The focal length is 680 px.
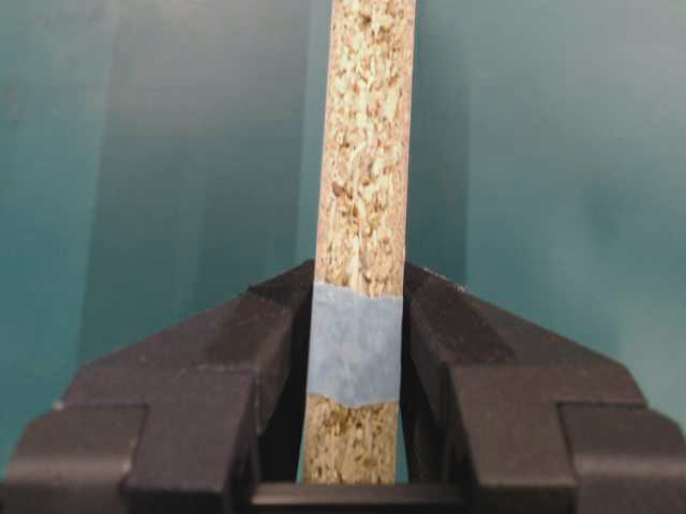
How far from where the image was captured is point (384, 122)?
132 millimetres

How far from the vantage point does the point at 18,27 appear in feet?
0.635

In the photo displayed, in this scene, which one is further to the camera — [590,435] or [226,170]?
[226,170]

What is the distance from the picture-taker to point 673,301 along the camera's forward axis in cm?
18.4

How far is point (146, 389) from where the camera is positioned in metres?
0.079

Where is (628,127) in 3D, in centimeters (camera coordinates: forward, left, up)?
(19.2, -8.4, 3.5)

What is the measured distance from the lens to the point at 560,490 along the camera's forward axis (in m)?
0.066

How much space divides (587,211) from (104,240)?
132 mm

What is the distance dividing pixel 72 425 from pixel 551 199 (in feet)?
0.489

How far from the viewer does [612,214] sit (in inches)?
7.40

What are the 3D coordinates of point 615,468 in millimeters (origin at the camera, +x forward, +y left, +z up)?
(67, -28, -21)

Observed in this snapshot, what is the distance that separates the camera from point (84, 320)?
0.178m

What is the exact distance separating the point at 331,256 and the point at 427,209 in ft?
0.216

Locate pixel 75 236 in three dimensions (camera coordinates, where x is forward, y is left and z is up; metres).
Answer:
(0.182, 0.068, 0.005)

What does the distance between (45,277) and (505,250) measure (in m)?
0.123

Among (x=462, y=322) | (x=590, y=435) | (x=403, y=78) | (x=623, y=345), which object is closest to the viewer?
(x=590, y=435)

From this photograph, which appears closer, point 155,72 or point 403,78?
point 403,78

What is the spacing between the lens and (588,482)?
6.6cm

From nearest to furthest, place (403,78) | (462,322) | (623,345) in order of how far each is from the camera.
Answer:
(462,322), (403,78), (623,345)

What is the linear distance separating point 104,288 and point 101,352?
0.017m

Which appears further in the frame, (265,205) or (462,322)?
(265,205)

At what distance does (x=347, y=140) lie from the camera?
5.19 inches

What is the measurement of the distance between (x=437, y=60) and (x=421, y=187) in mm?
38
